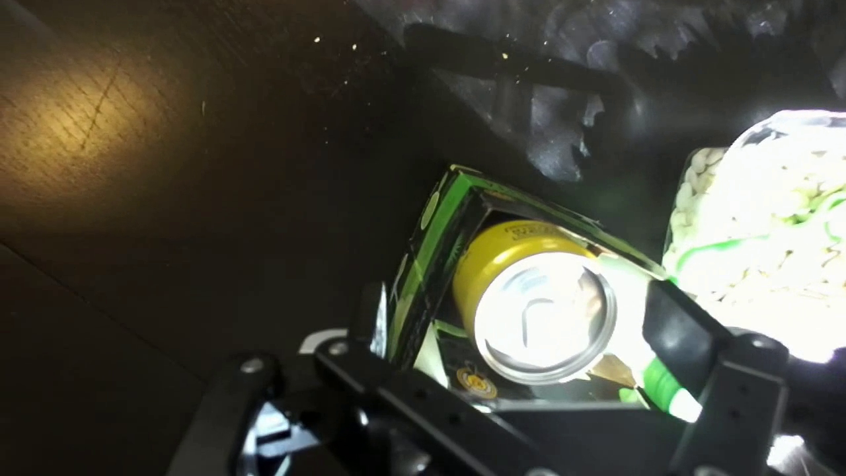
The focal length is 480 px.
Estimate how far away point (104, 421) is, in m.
0.346
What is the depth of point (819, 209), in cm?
29.4
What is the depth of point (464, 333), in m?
0.202
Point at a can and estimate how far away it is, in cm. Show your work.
Pixel: (533, 295)
Opposite edges: (499, 223), (569, 379)
Apparent size = √((569 - 499)² + (379 - 223)²) = 171 px
True size ≈ 6.5 cm
Depth = focal length · true size / apparent size = 480 · 6.5 / 171 = 18.2 cm
